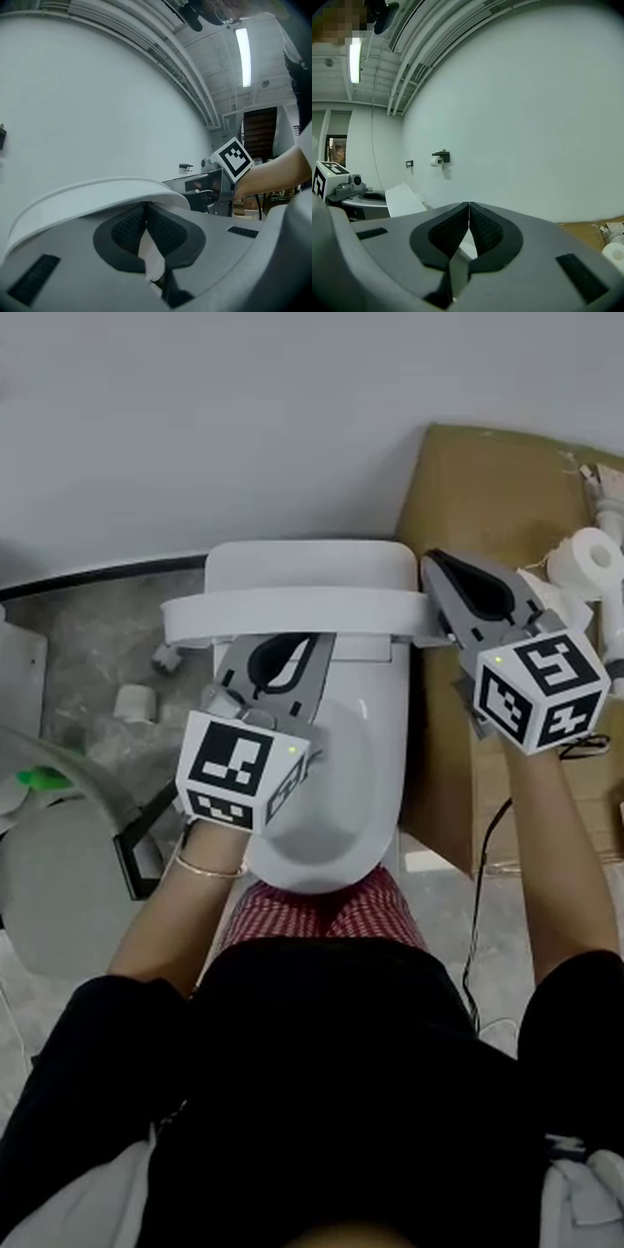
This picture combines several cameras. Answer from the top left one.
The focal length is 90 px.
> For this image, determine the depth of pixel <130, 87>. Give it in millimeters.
Roughly 720 mm
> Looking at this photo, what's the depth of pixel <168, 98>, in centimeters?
Roughly 125.6 cm
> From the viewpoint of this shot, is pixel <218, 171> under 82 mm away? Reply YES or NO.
NO
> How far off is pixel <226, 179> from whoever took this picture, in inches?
Roughly 5.5 in
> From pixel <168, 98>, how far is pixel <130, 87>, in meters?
Roughly 0.720 m
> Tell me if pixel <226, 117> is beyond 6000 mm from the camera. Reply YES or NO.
NO
